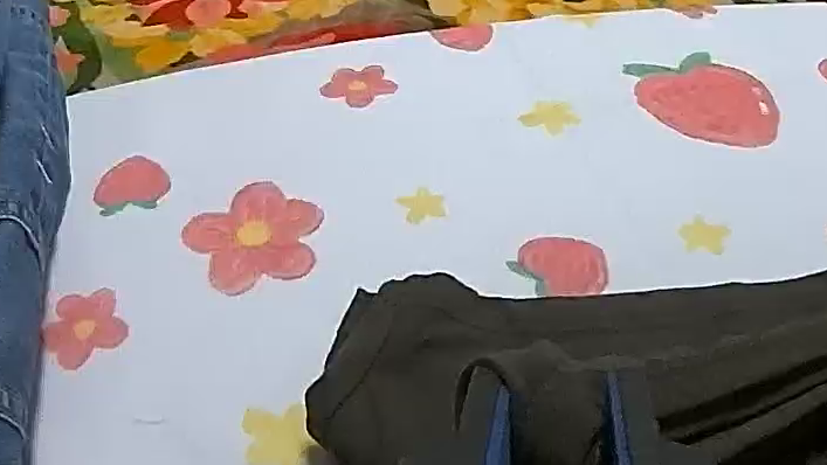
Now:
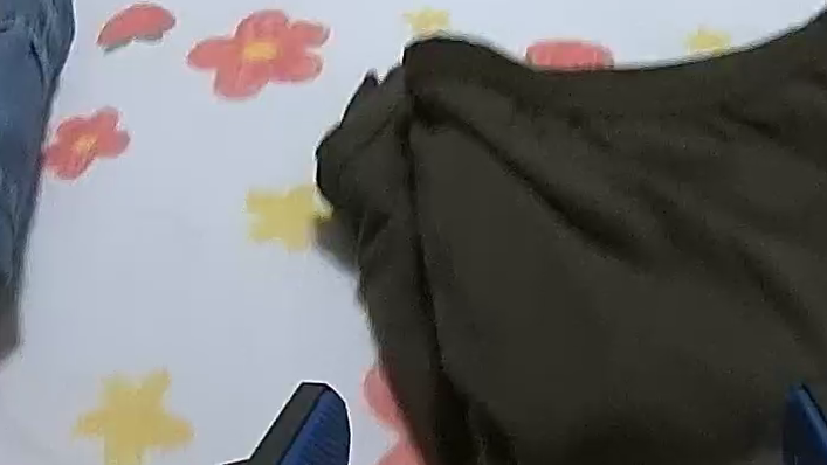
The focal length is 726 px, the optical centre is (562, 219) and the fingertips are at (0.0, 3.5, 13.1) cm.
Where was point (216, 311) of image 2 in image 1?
out of view
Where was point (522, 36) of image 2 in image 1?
[515, 237]
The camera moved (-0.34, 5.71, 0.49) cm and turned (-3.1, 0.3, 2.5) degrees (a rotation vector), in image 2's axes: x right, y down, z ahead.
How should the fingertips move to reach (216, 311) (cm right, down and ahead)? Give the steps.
In image 1: out of view, so can't triangulate
Estimated depth ≈ 16.4 cm
Right of the camera ≈ -8.5 cm
Down from the camera ≈ 2.3 cm
From the fingertips = (right, down, depth) − fingertips = (-8.5, 2.3, 16.4) − (0.0, 3.5, 13.1) = (-8.5, -1.2, 3.3) cm
Between the fingers? no
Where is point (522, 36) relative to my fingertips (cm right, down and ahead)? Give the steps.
In image 1: (515, 237)
Lens distortion: small
With the camera's turn undone = (515, 237) rotated by (3.1, -0.3, -2.5) degrees = (511, 200)
Parallax in y = 200 − 36 = 164 px
Pixels from centre = 200 − 219 = -19 px
Depth = (focal length × move down − pixels from centre × move ahead) ÷ parallax = (726 × 5.71 − (-19) × 0.49) ÷ 164 = (4145.46 − (-9.31)) ÷ 164 = 4154.77 ÷ 164 = 25.3 cm
Right of the camera ≈ -1.4 cm
Down from the camera ≈ -6.6 cm
From the fingertips = (right, down, depth) − fingertips = (-1.4, -6.6, 25.3) − (0.0, 3.5, 13.1) = (-1.4, -10.1, 12.2) cm
Between the fingers? no
